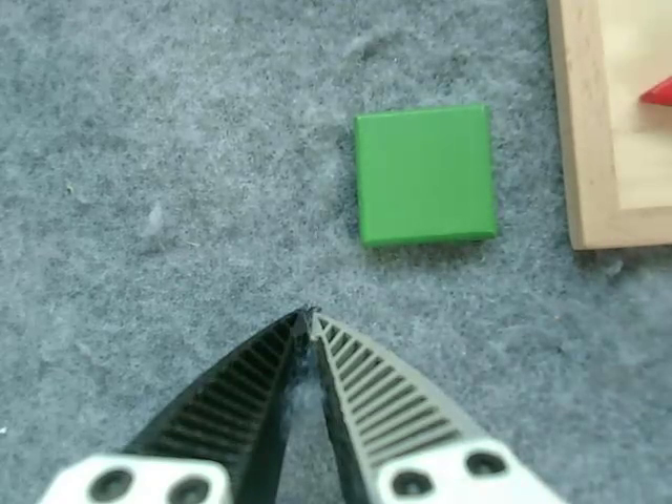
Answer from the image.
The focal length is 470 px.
Input: From this vantage point, how far off is the spot at [183, 320] in centimeters?
Output: 13.6 cm
Input: Checking: how far is the spot at [67, 361] from my camera right now in centimeters?
Output: 14.0 cm
Input: How far apart are the spot at [67, 361] and the spot at [546, 435] in real space, point to point in centimeters?
Output: 13.5 cm
Input: what depth is the spot at [295, 281] at
Report lengths in centimeters.
Output: 13.3 cm
